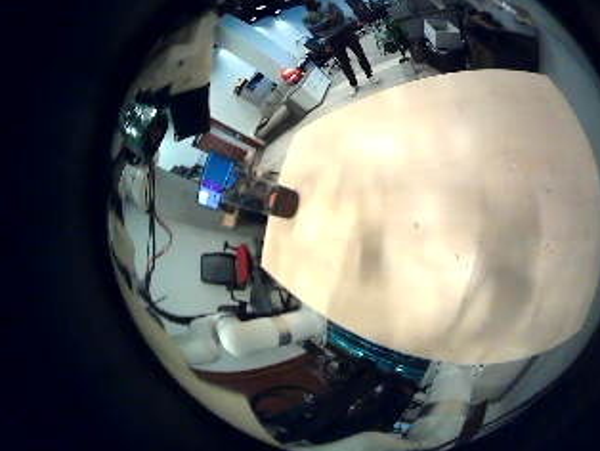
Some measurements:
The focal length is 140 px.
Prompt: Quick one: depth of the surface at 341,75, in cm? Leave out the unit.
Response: 196.3

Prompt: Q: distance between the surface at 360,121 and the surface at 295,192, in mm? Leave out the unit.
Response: 356

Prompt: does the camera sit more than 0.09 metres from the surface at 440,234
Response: Yes

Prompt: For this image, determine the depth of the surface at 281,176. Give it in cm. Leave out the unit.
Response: 75.6

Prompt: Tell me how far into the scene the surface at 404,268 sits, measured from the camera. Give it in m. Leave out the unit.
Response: 0.225

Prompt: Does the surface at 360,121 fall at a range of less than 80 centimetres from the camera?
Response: Yes

